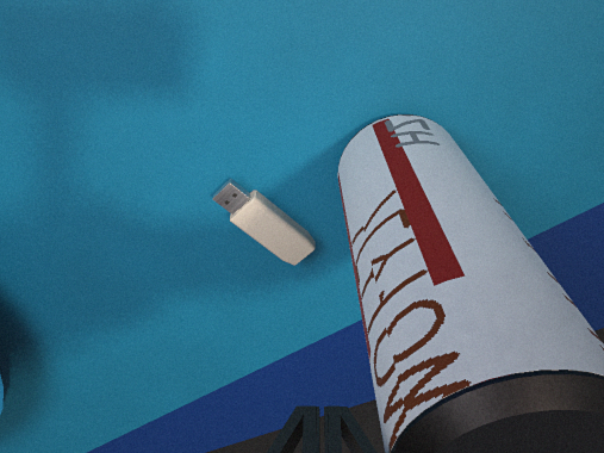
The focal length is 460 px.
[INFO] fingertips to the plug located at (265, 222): 11.3 cm
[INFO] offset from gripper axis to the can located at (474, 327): 3.0 cm to the right, then 2.5 cm up
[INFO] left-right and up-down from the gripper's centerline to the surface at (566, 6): 9.2 cm to the right, then 8.5 cm up
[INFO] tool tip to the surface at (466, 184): 7.9 cm
